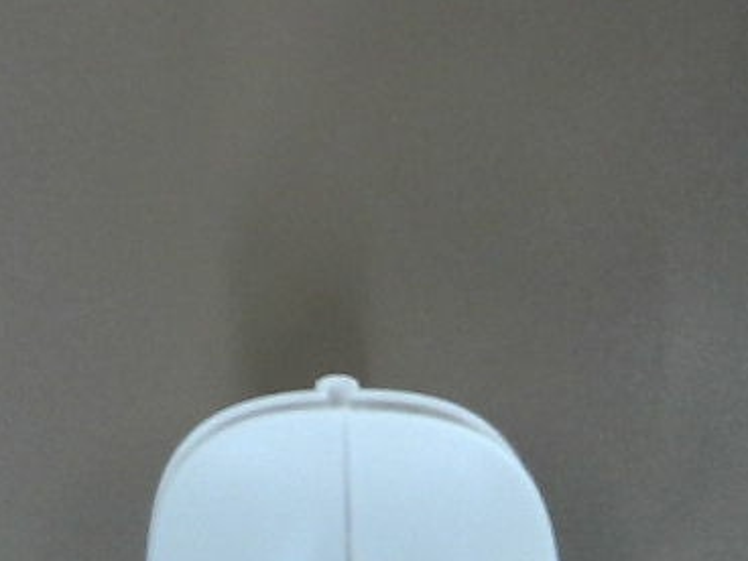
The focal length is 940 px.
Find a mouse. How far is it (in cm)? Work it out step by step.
Pixel: (348, 531)
Opposite edges: (151, 526), (551, 526)
Apparent span = 551 − 151 = 400 px
True span ≈ 5.6 cm
Distance = focal length × true span ÷ apparent span = 940 × 5.6 ÷ 400 = 13.2 cm
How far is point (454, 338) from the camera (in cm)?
16.0
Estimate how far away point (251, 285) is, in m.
0.156
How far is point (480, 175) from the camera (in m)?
0.152
